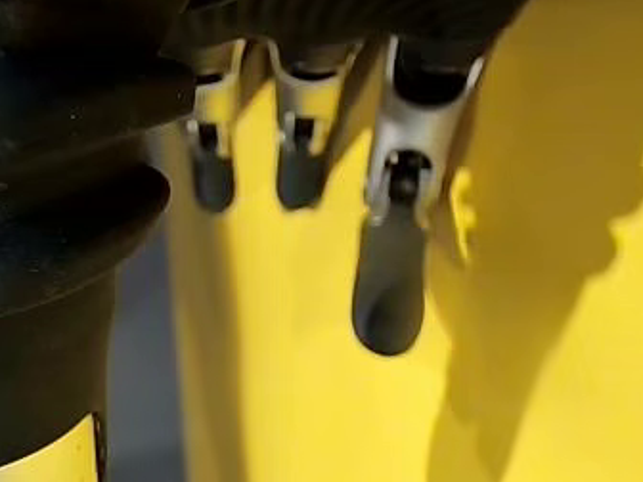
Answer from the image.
Roughly how far is pixel (525, 228) from pixel (456, 27) in the actual scene?
4.5 cm.
how far pixel (598, 437) from pixel (592, 425)
0.2 cm.
How far does pixel (456, 27) lie from the point of view of this shot?
10.9 cm.
Camera distance of pixel (592, 425)?
11.9 cm.
For the log: distance between pixel (443, 352) and pixel (477, 41)?
7.8 cm.
Pixel (571, 326): less than 8 cm from camera?
Nope.
From where this photo was taken, how far away is pixel (525, 228)?
13.1 cm.
Is pixel (598, 437) more distant from the camera than 30 cm?
Nope.
